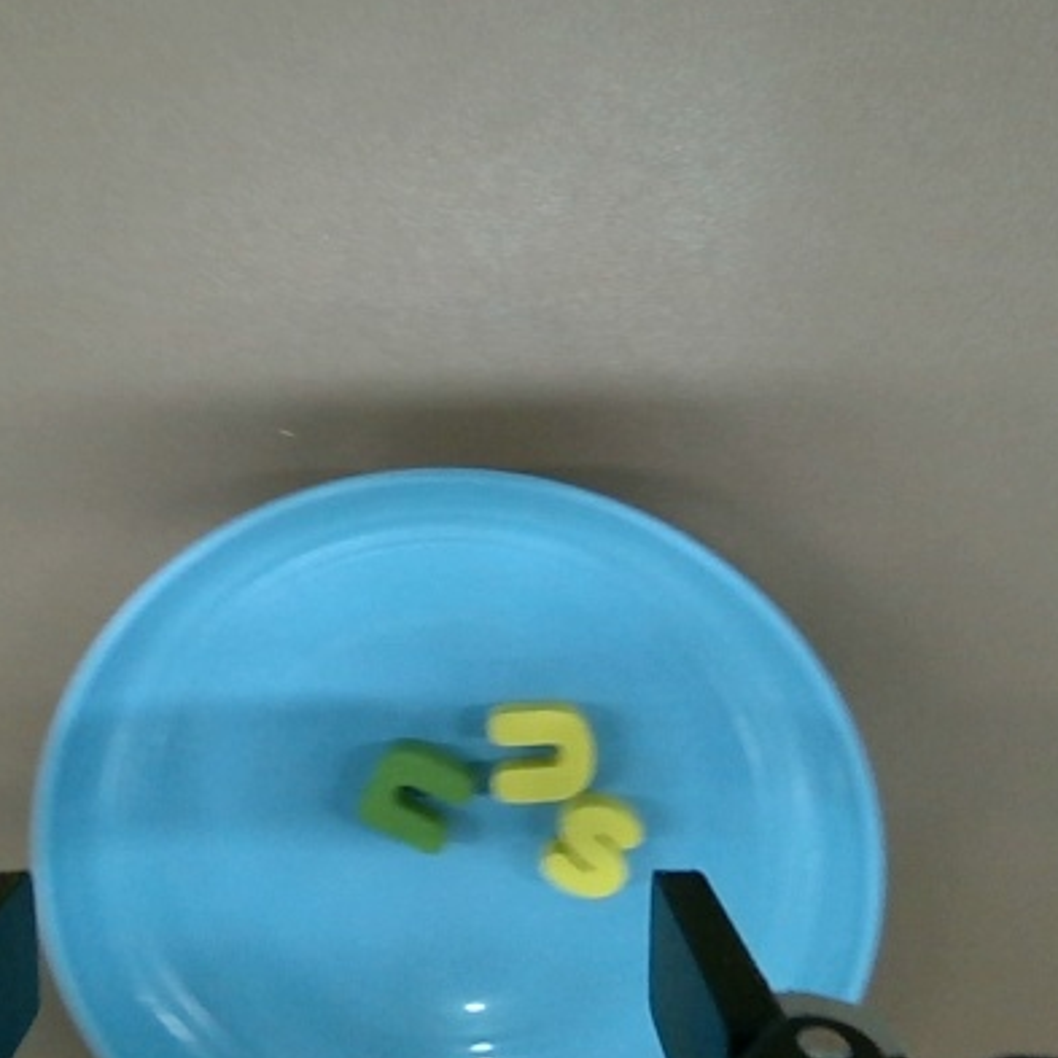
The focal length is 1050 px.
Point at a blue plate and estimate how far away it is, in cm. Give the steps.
Location: (216, 919)
Edge pixels: (36, 802), (876, 802)
Size in the image = 876 - 36 = 840 px
True size ≈ 19.1 cm
Distance from the camera = focal length · true size / size in the image = 1050 · 19.1 / 840 = 23.9 cm
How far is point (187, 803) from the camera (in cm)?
25.7
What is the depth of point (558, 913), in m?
0.258
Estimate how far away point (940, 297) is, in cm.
23.4
